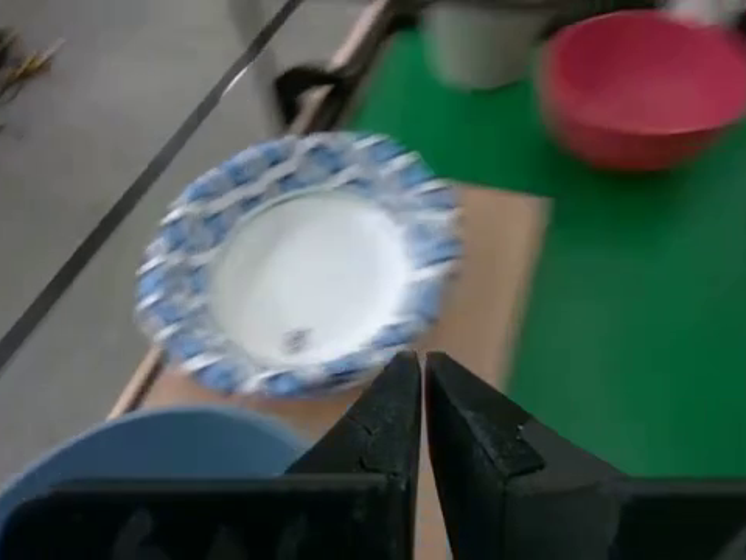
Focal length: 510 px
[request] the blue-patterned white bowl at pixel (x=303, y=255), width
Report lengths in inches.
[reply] It's about 7.0 in across.
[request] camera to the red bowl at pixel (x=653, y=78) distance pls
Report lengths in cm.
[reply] Looks like 41.9 cm.
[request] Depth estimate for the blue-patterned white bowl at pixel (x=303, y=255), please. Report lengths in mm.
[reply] The blue-patterned white bowl at pixel (x=303, y=255) sits about 330 mm away.
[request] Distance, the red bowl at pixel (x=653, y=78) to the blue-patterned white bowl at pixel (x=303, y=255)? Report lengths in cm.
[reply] roughly 33.3 cm
